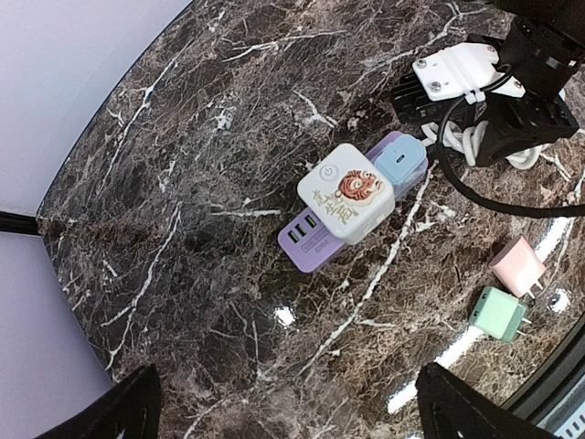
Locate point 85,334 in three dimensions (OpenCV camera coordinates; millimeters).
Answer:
(-322, 184, 414)

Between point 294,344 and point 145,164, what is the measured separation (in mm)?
308

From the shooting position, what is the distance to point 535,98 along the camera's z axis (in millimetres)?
161

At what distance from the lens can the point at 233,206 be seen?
1.158 feet

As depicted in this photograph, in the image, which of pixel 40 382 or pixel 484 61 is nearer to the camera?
pixel 484 61

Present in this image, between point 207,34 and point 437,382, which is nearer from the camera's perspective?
point 437,382

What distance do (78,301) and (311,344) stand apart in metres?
0.39

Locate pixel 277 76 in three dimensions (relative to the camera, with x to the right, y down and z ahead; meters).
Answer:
(-0.009, -0.177, 0.358)

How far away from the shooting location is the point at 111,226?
1.362 ft

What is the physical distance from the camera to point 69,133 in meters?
0.48

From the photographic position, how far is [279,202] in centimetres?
33.6

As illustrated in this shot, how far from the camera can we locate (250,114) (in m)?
0.36

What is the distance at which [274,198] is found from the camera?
13.33 inches

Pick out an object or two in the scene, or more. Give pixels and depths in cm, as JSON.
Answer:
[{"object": "white cube", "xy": [346, 192], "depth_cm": 22.2}, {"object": "blue plug", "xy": [401, 160], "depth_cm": 23.1}, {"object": "pink plug", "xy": [516, 265], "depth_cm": 22.8}, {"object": "green plug", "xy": [498, 314], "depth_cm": 22.8}]

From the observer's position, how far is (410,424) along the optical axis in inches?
10.23

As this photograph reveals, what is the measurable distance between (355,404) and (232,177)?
285 mm

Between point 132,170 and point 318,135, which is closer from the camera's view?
point 318,135

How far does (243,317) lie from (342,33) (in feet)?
1.18
